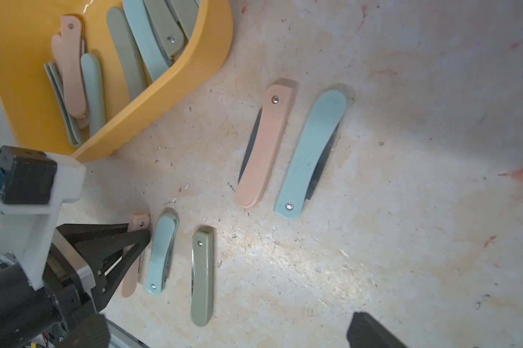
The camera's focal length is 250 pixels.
The lateral shift required before the jaws line up with the pale blue knife at [308, 160] is 58 millimeters right.
To be level with the pale blue knife at [308, 160], the gripper must still advance 112 millimeters.
From the hand camera's perspective, the pale blue knife at [308, 160] is offset from the gripper centerline by 12 millimeters up.
